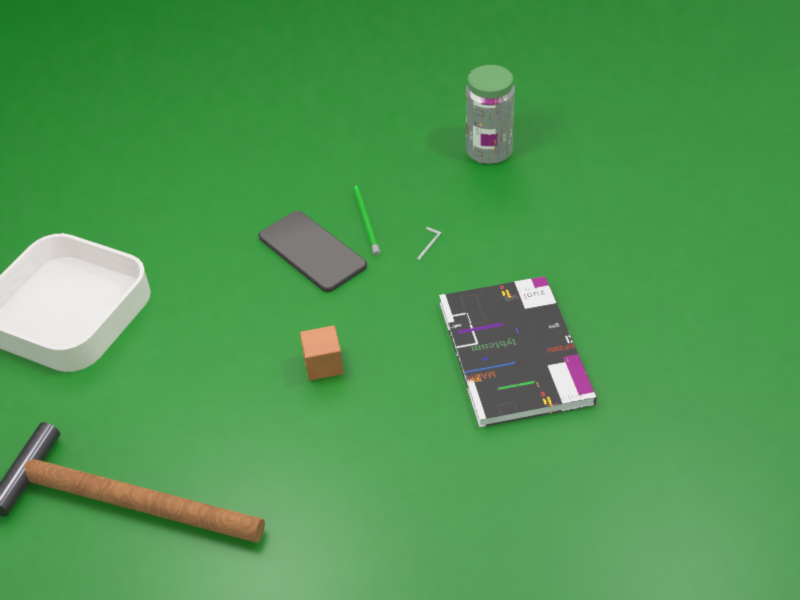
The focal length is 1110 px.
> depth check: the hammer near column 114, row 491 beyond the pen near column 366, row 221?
No.
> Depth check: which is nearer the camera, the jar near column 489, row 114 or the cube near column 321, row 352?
The cube.
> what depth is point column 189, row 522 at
4 ft.
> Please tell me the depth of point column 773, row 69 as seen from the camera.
6 ft.
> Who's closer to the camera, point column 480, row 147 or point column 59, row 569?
Point column 59, row 569.
